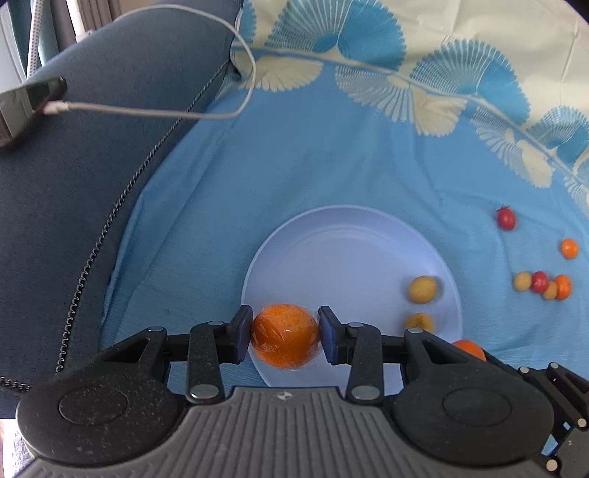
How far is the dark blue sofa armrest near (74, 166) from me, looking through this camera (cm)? About 15.6 cm
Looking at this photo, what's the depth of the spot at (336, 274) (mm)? About 241 mm
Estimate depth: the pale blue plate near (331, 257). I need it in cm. About 24.6 cm
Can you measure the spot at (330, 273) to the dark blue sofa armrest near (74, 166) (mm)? About 234 mm
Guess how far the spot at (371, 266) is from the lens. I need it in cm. About 24.7 cm
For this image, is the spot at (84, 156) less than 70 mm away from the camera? No
